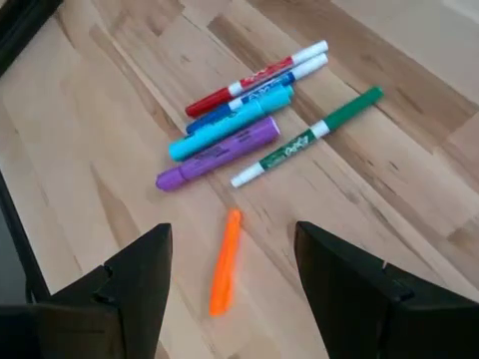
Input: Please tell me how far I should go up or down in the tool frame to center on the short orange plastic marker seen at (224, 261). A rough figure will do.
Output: The TCP, moving up or down in the end effector's frame to center on the short orange plastic marker seen at (224, 261), needs to go 10 cm down.
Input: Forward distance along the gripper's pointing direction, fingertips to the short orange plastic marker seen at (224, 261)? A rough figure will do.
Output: The short orange plastic marker seen at (224, 261): 13 cm.
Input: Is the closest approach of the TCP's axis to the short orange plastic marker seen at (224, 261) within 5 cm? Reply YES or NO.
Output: NO
